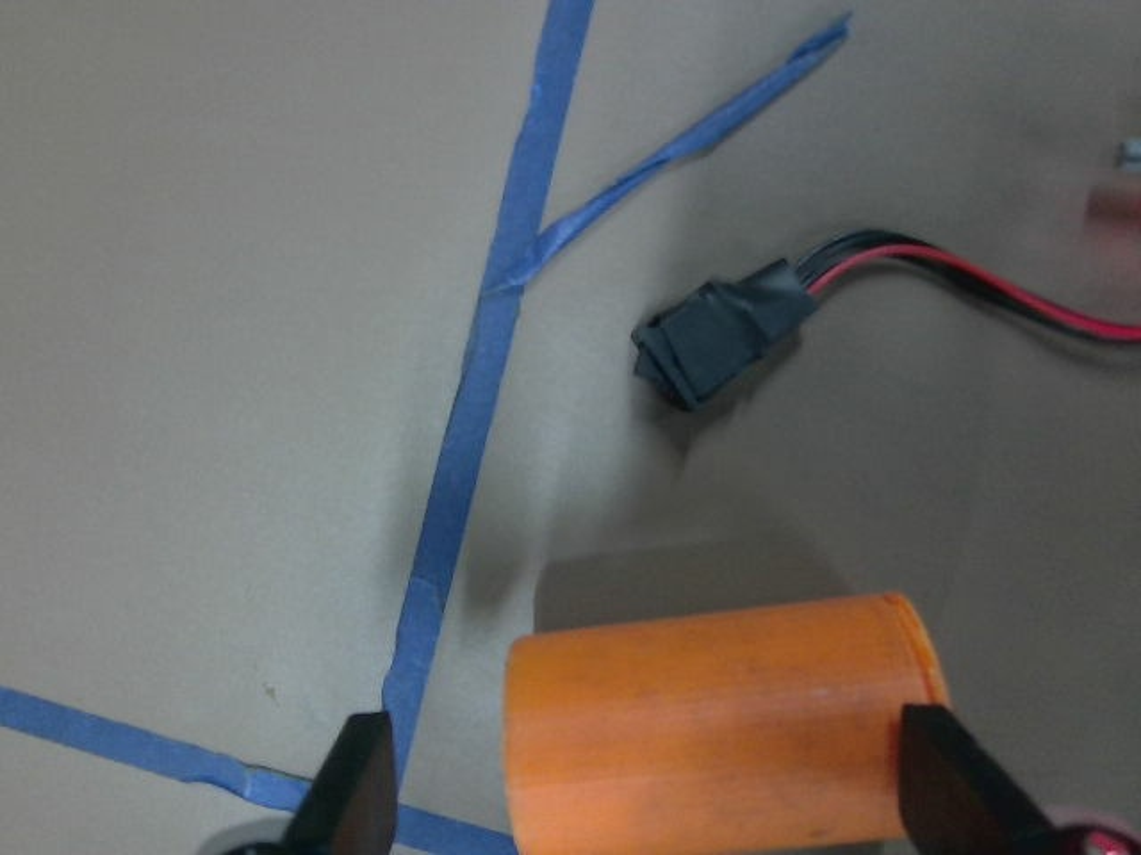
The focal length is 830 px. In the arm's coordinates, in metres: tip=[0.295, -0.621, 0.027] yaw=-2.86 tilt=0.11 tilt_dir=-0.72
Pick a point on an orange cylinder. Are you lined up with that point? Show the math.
Orange cylinder: at (714, 738)
Spot straight below the gripper: (639, 726)
Offset right in the image ~ 0.013 m
Offset up in the image ~ 0.002 m
Image right, in the arm's axes = (cos(yaw), sin(yaw)) = (cos(-2.86), sin(-2.86)) = (-0.961, -0.278)
Image up, in the arm's axes = (-sin(yaw), cos(yaw)) = (0.278, -0.961)
Move = offset right * image right + offset up * image up = 0.013 * (-0.961, -0.278) + 0.002 * (0.278, -0.961) = (-0.012, -0.006) m
Goal = tip + move = (0.295, -0.621) + (-0.012, -0.006) = (0.283, -0.627) m
Length of the move = sqrt((-0.012)**2 + (-0.006)**2) = 0.013 m
Lined up (within 0.02 m)? 0.013 < 0.02, so yes
